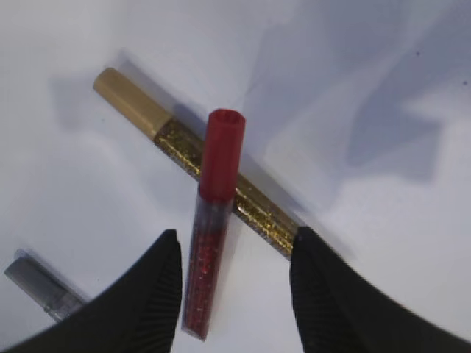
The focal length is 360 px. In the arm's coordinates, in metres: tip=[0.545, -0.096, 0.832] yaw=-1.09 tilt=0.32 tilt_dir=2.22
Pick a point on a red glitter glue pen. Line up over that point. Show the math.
Red glitter glue pen: at (211, 220)
Going straight down, the gripper lands at: (254, 192)
Error right in the picture ≈ -0.014 m
Error up in the picture ≈ -0.006 m
Picture right, in the arm's axes = (cos(yaw), sin(yaw)) = (cos(-1.09), sin(-1.09)) = (0.462, -0.887)
Picture up, in the arm's axes = (-sin(yaw), cos(yaw)) = (0.887, 0.462)
Move = error right · picture right + error up · picture up = -0.014 · (0.462, -0.887) + (-0.006) · (0.887, 0.462) = (-0.012, 0.010) m
Goal = tip + move = (0.545, -0.096) + (-0.012, 0.010) = (0.533, -0.086) m
Length of the move = √((-0.012)² + 0.010²) = 0.016 m
Lined up already (within 0.02 m)? 0.016 < 0.02, so yes
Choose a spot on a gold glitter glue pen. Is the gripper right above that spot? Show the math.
Gold glitter glue pen: at (192, 150)
Going straight down, the gripper lands at: (254, 192)
Error right in the picture ≈ -0.027 m
Error up in the picture ≈ 0.016 m
Picture right, in the arm's axes = (cos(yaw), sin(yaw)) = (cos(-1.09), sin(-1.09)) = (0.462, -0.887)
Picture up, in the arm's axes = (-sin(yaw), cos(yaw)) = (0.887, 0.462)
Move = error right · picture right + error up · picture up = -0.027 · (0.462, -0.887) + 0.016 · (0.887, 0.462) = (0.002, 0.031) m
Goal = tip + move = (0.545, -0.096) + (0.002, 0.031) = (0.547, -0.065) m
Length of the move = √(0.002² + 0.031²) = 0.031 m
Lined up (within 0.02 m)? 0.031 ≥ 0.02, so no
